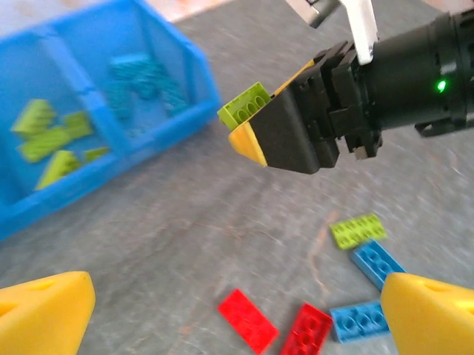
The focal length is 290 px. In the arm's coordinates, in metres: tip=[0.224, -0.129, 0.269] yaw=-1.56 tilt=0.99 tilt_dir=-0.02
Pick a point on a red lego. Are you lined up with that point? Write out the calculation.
Red lego: at (238, 310)
Going straight down, the gripper lands at: (230, 333)
Offset right in the picture: about 0.008 m
Offset up in the picture: about 0.021 m
Picture right, in the arm's axes = (cos(yaw), sin(yaw)) = (cos(-1.56), sin(-1.56)) = (0.011, -1.000)
Picture up, in the arm's axes = (-sin(yaw), cos(yaw)) = (1.000, 0.011)
Move = offset right * picture right + offset up * picture up = 0.008 * (0.011, -1.000) + 0.021 * (1.000, 0.011) = (0.021, -0.008) m
New position = tip + move = (0.224, -0.129) + (0.021, -0.008) = (0.245, -0.137) m
Length of the move = sqrt(0.021^2 + (-0.008)^2) = 0.022 m
Lined up (within 0.02 m)? 0.022 >= 0.02, so no
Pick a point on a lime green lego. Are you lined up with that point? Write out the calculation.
Lime green lego: at (244, 106)
Going straight down, the gripper lands at: (230, 333)
Offset right in the picture: about 0.010 m
Offset up in the picture: about 0.157 m
Picture right, in the arm's axes = (cos(yaw), sin(yaw)) = (cos(-1.56), sin(-1.56)) = (0.011, -1.000)
Picture up, in the arm's axes = (-sin(yaw), cos(yaw)) = (1.000, 0.011)
Move = offset right * picture right + offset up * picture up = 0.010 * (0.011, -1.000) + 0.157 * (1.000, 0.011) = (0.157, -0.008) m
New position = tip + move = (0.224, -0.129) + (0.157, -0.008) = (0.381, -0.137) m
Length of the move = sqrt(0.157^2 + (-0.008)^2) = 0.157 m
Lined up (within 0.02 m)? 0.157 >= 0.02, so no
